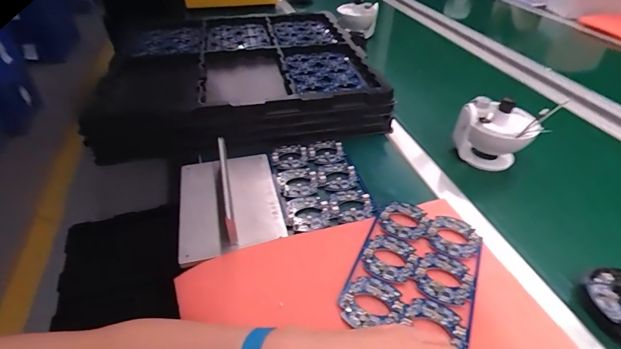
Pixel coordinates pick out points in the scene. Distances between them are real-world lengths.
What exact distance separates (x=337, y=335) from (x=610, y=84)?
5.338 feet

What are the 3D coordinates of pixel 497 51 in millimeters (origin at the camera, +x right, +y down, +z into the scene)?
(804, -530, 1495)

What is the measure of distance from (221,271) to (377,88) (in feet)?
1.354

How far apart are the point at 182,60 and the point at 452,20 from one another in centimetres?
136.9

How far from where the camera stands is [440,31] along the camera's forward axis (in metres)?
1.581

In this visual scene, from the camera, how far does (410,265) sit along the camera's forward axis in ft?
1.386

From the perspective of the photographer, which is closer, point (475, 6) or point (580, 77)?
point (580, 77)

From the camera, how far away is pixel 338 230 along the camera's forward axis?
47.1 cm

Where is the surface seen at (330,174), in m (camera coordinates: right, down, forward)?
(0.033, 0.000, 0.573)

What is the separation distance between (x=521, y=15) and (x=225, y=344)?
2132mm

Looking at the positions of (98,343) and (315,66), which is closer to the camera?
(98,343)

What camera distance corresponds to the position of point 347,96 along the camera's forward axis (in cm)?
61.2

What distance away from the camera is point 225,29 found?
0.899 m

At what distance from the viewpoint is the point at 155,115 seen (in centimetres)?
57.2

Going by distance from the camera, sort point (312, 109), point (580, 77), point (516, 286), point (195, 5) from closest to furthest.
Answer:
point (516, 286), point (312, 109), point (195, 5), point (580, 77)

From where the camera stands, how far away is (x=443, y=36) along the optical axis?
1.590m

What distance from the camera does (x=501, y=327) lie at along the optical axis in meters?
0.373

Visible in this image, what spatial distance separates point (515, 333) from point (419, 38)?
148.3cm

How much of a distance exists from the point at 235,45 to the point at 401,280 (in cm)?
67.6

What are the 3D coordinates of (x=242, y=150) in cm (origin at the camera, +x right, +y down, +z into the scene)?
(-12.2, -4.3, 62.2)

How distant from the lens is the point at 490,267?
16.83 inches

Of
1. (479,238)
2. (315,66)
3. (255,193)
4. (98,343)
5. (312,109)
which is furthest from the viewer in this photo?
(315,66)

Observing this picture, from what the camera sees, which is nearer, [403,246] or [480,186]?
[403,246]
